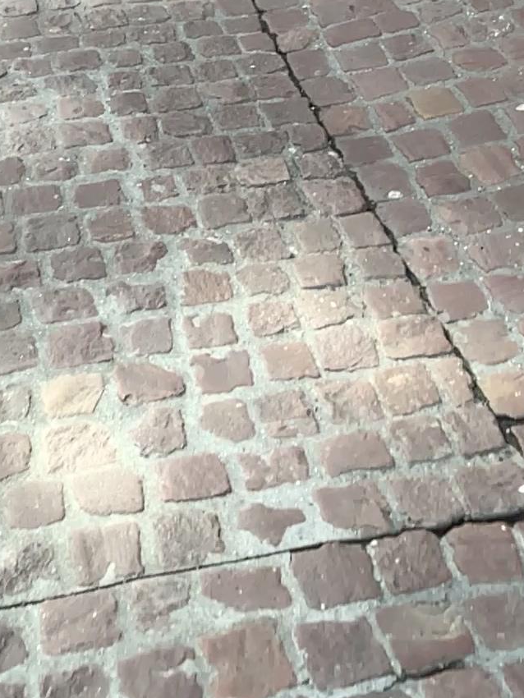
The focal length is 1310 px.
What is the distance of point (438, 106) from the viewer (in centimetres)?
263

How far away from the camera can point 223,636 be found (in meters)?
1.71

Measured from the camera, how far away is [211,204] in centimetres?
239

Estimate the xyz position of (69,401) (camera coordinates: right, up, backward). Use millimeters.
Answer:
(-292, -81, -2006)

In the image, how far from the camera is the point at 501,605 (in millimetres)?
1758

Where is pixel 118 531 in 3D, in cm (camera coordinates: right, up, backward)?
(-20, -25, -183)

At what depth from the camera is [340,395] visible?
6.69 ft

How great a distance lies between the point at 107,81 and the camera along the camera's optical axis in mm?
2709

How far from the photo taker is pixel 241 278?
2.24m

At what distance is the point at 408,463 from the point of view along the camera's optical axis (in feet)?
6.35

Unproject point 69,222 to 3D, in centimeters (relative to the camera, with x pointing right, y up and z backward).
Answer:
(-34, 22, -233)

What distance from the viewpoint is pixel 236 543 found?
1819mm
